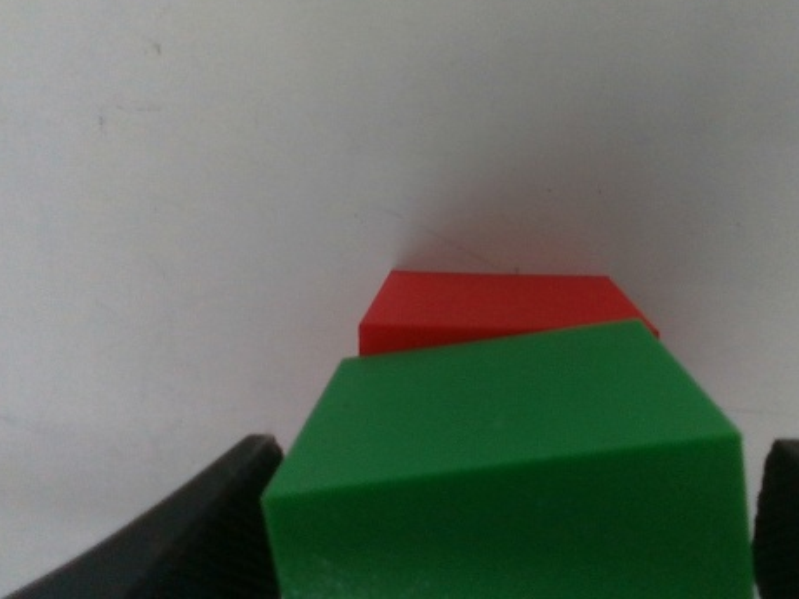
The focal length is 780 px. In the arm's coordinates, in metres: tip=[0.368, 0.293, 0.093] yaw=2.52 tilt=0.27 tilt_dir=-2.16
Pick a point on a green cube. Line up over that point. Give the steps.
Green cube: pixel (511, 467)
Spot straight below the gripper: (516, 501)
Offset right in the image: about -0.002 m
Offset up in the image: about 0.016 m
Image right, in the arm's axes = (cos(yaw), sin(yaw)) = (cos(2.52), sin(2.52)) = (-0.813, 0.582)
Image up, in the arm's axes = (-sin(yaw), cos(yaw)) = (-0.582, -0.813)
Move = offset right * image right + offset up * image up = -0.002 * (-0.813, 0.582) + 0.016 * (-0.582, -0.813) = (-0.008, -0.014) m
Goal = tip + move = (0.368, 0.293) + (-0.008, -0.014) = (0.360, 0.279) m
Length of the move = sqrt((-0.008)^2 + (-0.014)^2) = 0.016 m
Already lined up (within 0.02 m)? 0.016 < 0.02, so yes
